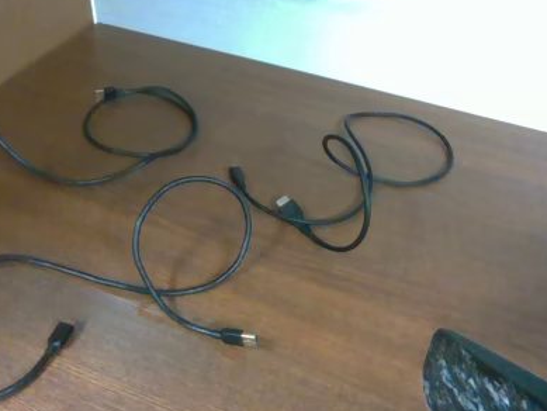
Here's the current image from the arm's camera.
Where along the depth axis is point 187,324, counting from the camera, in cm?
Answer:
40.8 cm
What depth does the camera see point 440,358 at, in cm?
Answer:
9.8 cm
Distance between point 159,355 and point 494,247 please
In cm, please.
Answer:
38.7 cm
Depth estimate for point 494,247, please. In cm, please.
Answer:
54.6 cm
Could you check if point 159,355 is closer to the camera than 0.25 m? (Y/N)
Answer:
N
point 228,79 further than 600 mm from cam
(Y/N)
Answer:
Y
